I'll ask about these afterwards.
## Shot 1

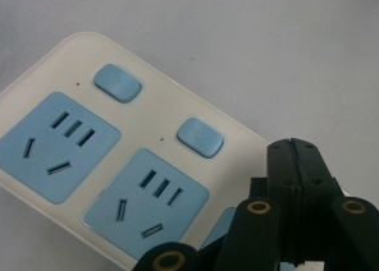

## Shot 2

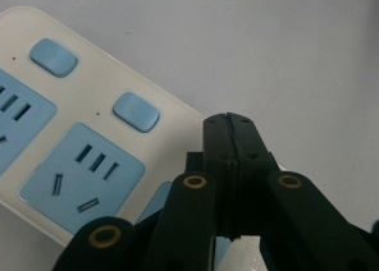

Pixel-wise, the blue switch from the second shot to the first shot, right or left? right
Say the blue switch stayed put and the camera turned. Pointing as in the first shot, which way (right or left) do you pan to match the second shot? right
